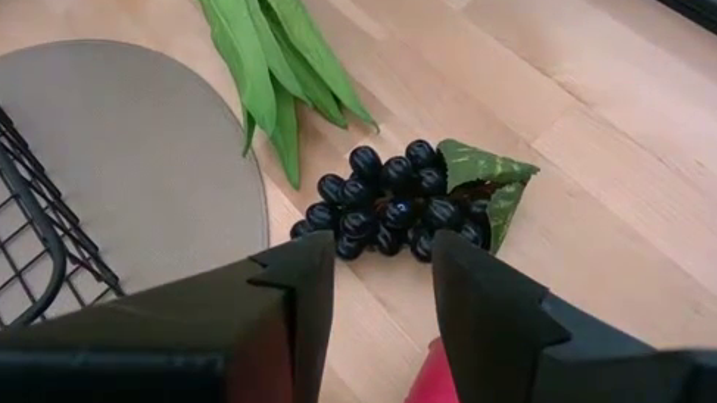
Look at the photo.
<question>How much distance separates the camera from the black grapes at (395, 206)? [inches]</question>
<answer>10.4 in.</answer>
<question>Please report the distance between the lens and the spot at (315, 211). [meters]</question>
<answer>0.279 m.</answer>
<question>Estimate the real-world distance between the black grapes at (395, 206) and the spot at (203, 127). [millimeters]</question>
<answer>173 mm.</answer>
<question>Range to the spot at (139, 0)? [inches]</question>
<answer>15.8 in.</answer>
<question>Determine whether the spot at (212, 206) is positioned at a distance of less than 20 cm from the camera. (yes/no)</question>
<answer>No.</answer>
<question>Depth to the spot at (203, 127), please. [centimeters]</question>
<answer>35.1 cm.</answer>
